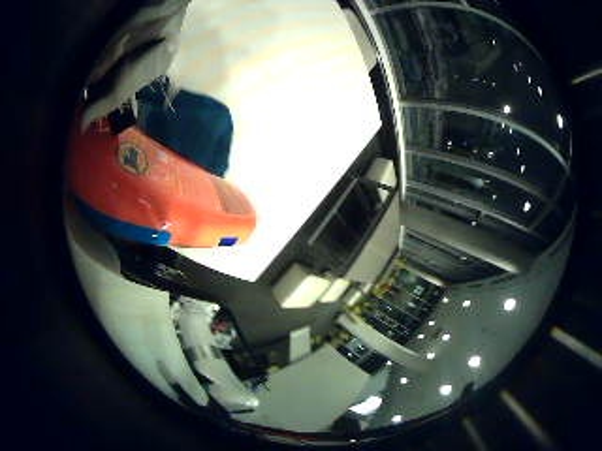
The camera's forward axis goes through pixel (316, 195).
1. depth from camera for the spot at pixel x=303, y=83
In meters, please. A rough figure will do.
0.4
2. Find the depth of the spot at pixel x=422, y=141. In meters, please. A rough figure will do.
2.8
3. How far away does the spot at pixel x=253, y=252 sit from the point where this was shot, in meters? A rough figure will do.
0.4
4. Which is closer to where the photo was taken from, the spot at pixel x=288, y=264 or the spot at pixel x=418, y=299?
spot at pixel x=288, y=264
5. Tell me the distance from the viewpoint to the spot at pixel x=249, y=153. In meters, please. A rough figure will do.
0.3
